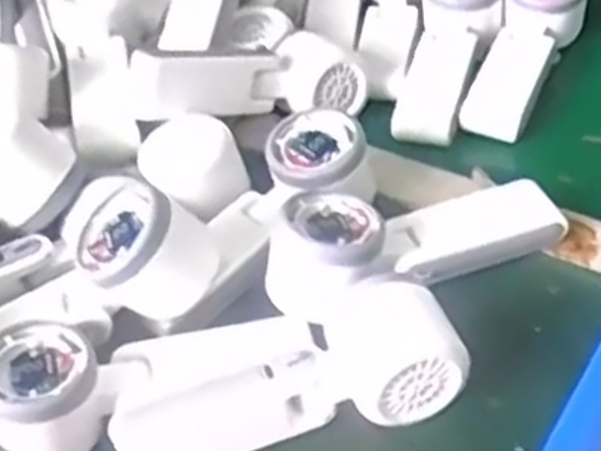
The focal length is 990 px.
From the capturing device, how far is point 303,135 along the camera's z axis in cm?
59.7

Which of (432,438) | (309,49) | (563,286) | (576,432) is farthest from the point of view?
(309,49)

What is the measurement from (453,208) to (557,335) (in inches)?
3.81

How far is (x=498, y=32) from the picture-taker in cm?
71.3

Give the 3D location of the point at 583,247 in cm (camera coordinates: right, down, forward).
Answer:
(16.3, 1.3, 56.7)

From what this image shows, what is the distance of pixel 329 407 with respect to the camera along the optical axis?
1.582 ft

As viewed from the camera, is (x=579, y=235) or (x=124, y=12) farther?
(x=124, y=12)

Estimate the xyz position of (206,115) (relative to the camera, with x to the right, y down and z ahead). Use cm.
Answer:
(-5.9, -6.9, 62.5)

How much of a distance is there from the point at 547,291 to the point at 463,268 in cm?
4.7

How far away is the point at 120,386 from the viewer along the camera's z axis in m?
0.503

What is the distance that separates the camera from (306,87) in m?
0.659

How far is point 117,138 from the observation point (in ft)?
2.046

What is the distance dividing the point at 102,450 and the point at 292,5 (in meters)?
0.399

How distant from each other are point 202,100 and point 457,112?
6.74 inches

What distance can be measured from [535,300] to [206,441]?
0.194 metres

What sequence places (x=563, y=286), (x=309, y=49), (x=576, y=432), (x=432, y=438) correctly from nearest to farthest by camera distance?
(x=576, y=432) < (x=432, y=438) < (x=563, y=286) < (x=309, y=49)

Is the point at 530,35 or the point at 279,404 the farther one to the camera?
the point at 530,35

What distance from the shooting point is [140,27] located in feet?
2.288

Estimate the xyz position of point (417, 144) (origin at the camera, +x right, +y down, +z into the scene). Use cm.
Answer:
(7.8, -5.4, 66.3)

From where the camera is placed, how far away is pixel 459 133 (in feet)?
2.160

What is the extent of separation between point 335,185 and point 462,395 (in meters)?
0.147

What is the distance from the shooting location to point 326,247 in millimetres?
515
